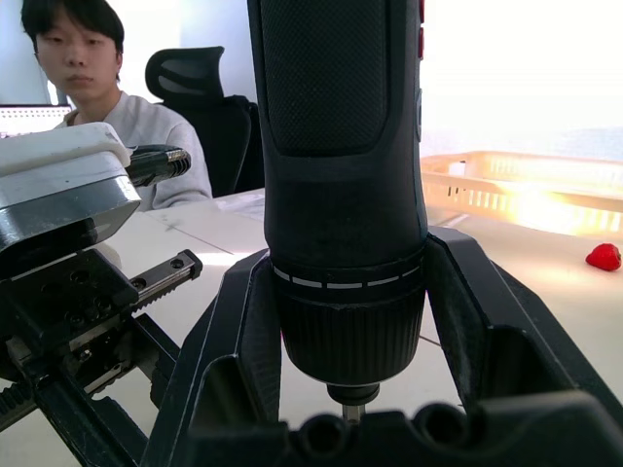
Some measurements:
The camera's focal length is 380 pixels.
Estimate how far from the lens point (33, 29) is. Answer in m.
~0.801 m.

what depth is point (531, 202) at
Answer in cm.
~39.6 cm.

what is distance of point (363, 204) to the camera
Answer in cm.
~7.3 cm.

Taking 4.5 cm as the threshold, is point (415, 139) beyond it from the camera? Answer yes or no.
Yes.

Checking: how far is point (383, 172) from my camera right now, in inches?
~2.8 in.

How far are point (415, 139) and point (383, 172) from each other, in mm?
~10 mm.

